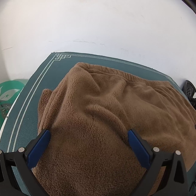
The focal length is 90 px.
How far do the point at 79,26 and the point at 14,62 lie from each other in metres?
0.447

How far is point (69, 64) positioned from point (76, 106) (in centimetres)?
24.8

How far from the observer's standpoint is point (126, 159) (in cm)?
8.0

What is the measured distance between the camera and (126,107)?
13.1cm

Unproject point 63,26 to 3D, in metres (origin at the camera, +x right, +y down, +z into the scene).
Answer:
(-0.146, -0.327, 0.306)

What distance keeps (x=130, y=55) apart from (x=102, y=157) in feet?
1.526

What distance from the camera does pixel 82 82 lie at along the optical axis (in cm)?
12.6

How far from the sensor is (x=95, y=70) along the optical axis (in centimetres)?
18.2

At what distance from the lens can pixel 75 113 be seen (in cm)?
9.9

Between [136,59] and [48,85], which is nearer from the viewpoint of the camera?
[48,85]

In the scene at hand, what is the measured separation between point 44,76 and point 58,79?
48mm

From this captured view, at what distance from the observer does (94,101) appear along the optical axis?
0.118 metres

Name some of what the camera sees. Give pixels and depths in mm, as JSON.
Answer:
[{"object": "teal mat", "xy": [30, 93], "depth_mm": 177}, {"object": "brown fleece garment", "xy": [105, 108], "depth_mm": 113}, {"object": "white table", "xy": [90, 30], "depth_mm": 334}]

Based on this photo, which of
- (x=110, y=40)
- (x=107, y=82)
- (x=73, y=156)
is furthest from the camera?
(x=110, y=40)

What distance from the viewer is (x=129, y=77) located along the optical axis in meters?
0.199

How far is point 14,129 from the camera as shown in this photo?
110 mm

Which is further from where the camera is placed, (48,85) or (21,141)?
(48,85)

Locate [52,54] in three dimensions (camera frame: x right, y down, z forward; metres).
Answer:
(-0.209, -0.213, 0.369)
